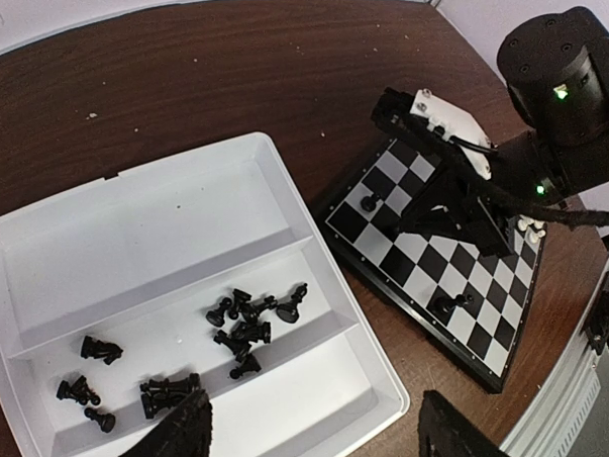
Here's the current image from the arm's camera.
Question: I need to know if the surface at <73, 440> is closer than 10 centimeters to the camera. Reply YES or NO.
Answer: NO

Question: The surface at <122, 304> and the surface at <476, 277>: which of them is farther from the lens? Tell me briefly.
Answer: The more distant is the surface at <476, 277>.

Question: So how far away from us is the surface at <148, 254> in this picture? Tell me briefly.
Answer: About 26.1 centimeters.

